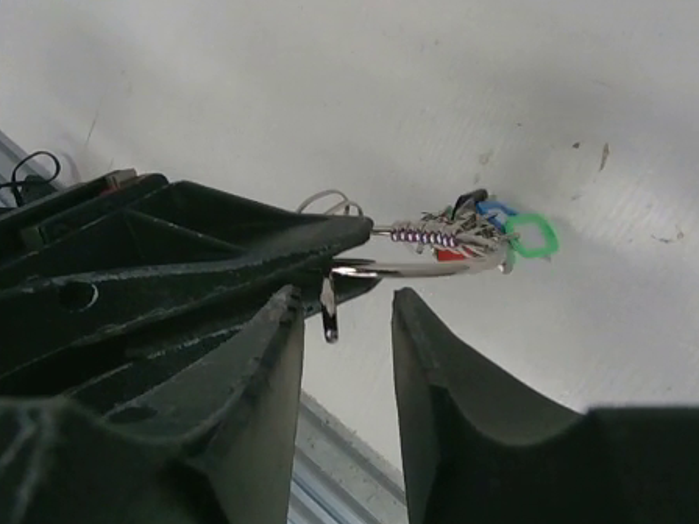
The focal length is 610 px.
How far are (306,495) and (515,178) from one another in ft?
0.867

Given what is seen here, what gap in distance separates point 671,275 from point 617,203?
4.7 cm

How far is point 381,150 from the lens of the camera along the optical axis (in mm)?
399

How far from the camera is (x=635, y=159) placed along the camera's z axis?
0.323 metres

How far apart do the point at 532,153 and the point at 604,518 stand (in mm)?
338

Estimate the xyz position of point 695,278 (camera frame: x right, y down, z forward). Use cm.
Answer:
(17.9, 0.8, 31.1)

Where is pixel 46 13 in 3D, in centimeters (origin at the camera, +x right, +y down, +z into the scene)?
(-29.7, -24.3, 57.7)

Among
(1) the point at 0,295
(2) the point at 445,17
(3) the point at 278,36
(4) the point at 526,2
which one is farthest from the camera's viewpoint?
(3) the point at 278,36

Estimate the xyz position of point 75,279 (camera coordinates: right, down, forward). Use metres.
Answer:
(-0.070, 0.004, 0.156)

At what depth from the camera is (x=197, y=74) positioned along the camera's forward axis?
479 millimetres

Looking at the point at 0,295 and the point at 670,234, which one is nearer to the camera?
the point at 0,295

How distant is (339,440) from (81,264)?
0.283m

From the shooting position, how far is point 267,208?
194 millimetres

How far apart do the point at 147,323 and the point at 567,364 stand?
0.258m

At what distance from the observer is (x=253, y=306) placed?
171 millimetres

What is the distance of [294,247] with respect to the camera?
0.172 m

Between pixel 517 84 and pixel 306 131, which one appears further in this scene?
pixel 306 131

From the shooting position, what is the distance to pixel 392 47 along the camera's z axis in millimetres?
392

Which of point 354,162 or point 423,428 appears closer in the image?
point 423,428

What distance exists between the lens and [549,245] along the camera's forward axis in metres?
0.347

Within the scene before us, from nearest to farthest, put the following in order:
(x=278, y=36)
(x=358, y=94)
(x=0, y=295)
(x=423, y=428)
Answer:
(x=423, y=428) < (x=0, y=295) < (x=358, y=94) < (x=278, y=36)

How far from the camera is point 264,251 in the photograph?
0.567 ft

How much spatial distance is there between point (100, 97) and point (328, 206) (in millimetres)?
265
